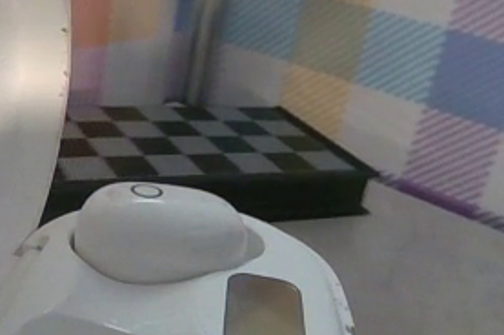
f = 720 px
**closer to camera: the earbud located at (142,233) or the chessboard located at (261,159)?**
the earbud

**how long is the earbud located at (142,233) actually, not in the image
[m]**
0.020 meters

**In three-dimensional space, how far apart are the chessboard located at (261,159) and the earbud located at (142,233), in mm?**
585 millimeters

